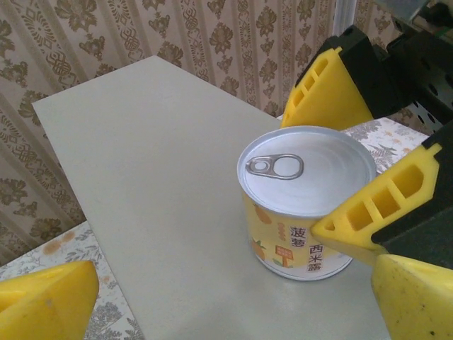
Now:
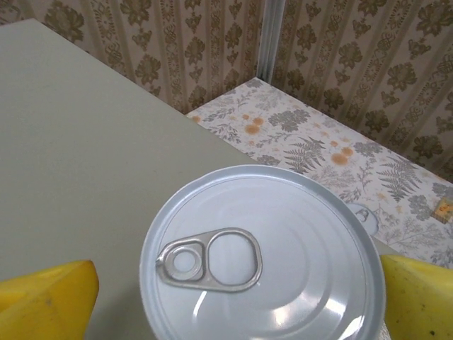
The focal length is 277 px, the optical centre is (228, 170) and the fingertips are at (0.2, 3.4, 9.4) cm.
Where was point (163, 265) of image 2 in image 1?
[249, 166]
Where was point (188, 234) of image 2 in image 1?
[264, 155]
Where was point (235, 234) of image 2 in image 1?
[290, 157]
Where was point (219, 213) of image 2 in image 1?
[282, 148]
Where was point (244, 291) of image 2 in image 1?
[293, 179]
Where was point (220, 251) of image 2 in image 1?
[281, 163]
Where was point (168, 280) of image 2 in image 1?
[251, 171]
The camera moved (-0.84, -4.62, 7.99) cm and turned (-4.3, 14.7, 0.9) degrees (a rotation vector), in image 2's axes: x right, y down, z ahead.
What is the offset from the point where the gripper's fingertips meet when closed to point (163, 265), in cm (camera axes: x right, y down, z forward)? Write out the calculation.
In image 1: (249, 166)
Lens distortion: small
Without the rotation = (249, 166) rotated by (4.3, -14.7, -0.9) degrees = (177, 145)
Shift in y = 145 - 265 = -120 px
Pixels from centre = 145 - 170 = -25 px
Depth = (focal length * move down - pixels from centre * move ahead) / shift = (277 * (-4.62) - (-25) * 7.99) / (-120) = (-1279.74 - (-199.75)) / (-120) = -1079.99 / (-120) = 9.0 cm
Right of the camera = (x - centre x) * depth / focal length = (163 - 228) * 9.0 / 277 = -2.1 cm
Down from the camera = (y - centre y) * depth / focal length = (265 - 170) * 9.0 / 277 = 3.1 cm
From the fingertips = (right, down, depth) - fingertips = (-2.1, 3.1, 9.0) - (0.2, 3.4, 9.4) = (-2.3, -0.3, -0.4) cm
Is that point where the fingertips would close? maybe
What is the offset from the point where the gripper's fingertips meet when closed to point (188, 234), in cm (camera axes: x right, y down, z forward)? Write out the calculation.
In image 1: (264, 155)
Lens distortion: small
Without the rotation = (264, 155) rotated by (4.3, -14.7, -0.9) degrees = (192, 134)
Shift in y = 134 - 234 = -100 px
Pixels from centre = 134 - 170 = -36 px
Depth = (focal length * move down - pixels from centre * move ahead) / shift = (277 * (-4.62) - (-36) * 7.99) / (-100) = (-1279.74 - (-287.64)) / (-100) = -992.1 / (-100) = 9.9 cm
Right of the camera = (x - centre x) * depth / focal length = (188 - 228) * 9.9 / 277 = -1.4 cm
Down from the camera = (y - centre y) * depth / focal length = (234 - 170) * 9.9 / 277 = 2.3 cm
From the fingertips = (right, down, depth) - fingertips = (-1.4, 2.3, 9.9) - (0.2, 3.4, 9.4) = (-1.6, -1.1, 0.5) cm
Is that point where the fingertips would close? maybe
